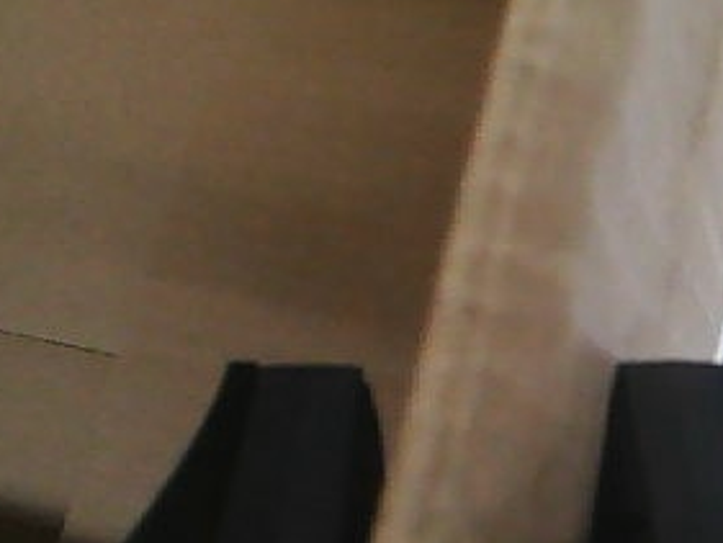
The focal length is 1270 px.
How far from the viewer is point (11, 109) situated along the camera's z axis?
15.14 inches

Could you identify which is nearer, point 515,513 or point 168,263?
point 515,513

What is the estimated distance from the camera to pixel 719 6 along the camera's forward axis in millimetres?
133

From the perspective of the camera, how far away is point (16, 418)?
0.36 metres

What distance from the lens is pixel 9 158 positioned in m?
0.38

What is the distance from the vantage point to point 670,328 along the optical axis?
143 mm

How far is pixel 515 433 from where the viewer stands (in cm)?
8.2

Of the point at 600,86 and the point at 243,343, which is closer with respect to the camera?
the point at 600,86

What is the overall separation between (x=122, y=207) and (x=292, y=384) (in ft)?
0.90

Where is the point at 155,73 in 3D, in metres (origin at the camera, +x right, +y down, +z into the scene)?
(-0.061, -0.059, 0.376)

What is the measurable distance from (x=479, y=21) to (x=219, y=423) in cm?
27.0

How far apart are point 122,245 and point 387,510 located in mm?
298

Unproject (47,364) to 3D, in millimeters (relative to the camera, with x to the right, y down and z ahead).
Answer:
(-87, 25, 367)

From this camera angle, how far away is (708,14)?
0.13 metres

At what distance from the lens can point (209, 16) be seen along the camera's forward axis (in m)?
0.38

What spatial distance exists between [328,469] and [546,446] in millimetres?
17

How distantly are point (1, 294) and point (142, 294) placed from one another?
0.04m

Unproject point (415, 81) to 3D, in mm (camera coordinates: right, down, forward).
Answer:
(15, -55, 358)

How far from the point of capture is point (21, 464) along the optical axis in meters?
0.36

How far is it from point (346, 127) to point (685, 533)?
283 mm

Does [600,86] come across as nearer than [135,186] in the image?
Yes
